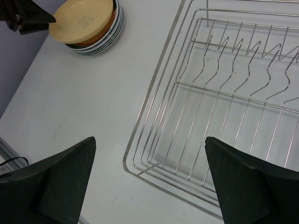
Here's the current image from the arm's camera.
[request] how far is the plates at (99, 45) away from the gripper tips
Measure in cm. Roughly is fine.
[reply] 44 cm
